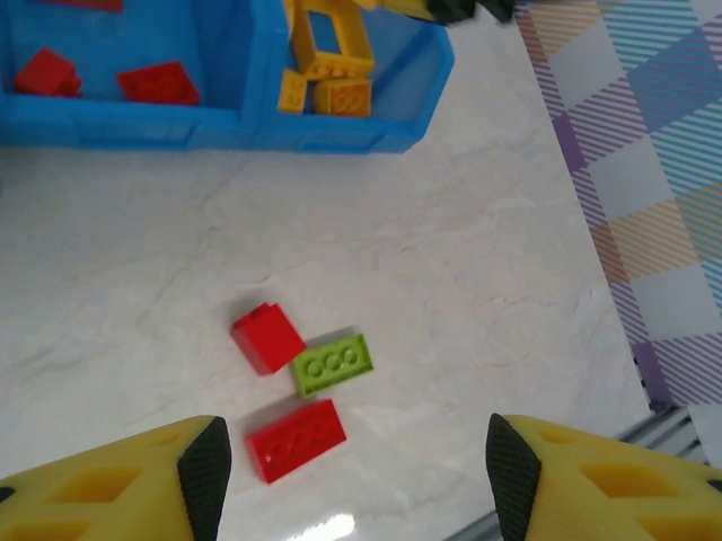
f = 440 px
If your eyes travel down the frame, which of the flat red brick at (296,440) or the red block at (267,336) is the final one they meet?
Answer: The flat red brick.
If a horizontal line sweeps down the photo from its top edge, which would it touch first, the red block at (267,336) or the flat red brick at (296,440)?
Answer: The red block.
